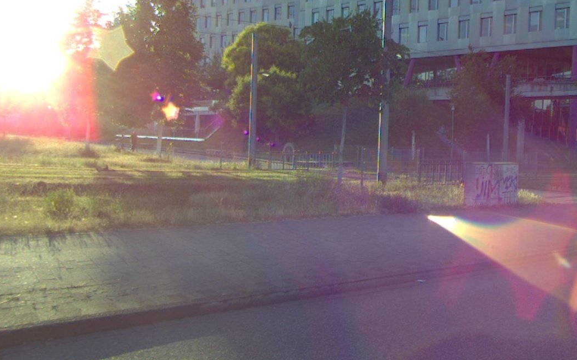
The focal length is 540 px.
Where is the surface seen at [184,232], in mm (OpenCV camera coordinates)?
(-1465, 714, 7781)

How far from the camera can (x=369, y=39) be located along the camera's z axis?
1323 cm

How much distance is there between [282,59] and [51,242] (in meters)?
55.5

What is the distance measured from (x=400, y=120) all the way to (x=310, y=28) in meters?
23.7

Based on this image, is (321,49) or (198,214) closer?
(198,214)

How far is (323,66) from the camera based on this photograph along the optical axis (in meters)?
12.8

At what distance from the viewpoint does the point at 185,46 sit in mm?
30125

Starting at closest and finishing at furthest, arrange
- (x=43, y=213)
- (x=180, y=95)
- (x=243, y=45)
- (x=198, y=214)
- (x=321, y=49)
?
(x=43, y=213), (x=198, y=214), (x=321, y=49), (x=180, y=95), (x=243, y=45)

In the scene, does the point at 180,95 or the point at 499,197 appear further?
the point at 180,95

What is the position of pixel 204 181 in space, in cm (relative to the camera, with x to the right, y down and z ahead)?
(-249, 2, 1613)

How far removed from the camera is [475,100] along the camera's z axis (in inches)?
1514

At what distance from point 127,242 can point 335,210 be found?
4.47m

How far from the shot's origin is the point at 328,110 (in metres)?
48.2

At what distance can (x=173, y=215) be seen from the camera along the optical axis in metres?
9.17

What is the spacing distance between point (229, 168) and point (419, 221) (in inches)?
522

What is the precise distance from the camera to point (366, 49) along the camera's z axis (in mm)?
12716

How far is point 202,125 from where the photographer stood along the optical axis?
56.8 meters

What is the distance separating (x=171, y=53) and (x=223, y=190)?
56.8ft

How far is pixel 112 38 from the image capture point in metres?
29.4

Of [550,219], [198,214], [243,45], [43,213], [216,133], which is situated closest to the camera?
[43,213]

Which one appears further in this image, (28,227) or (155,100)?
(155,100)

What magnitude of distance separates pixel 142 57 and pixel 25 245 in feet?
77.6

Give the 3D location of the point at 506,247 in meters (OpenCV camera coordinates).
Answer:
(3.14, 0.93, 7.82)
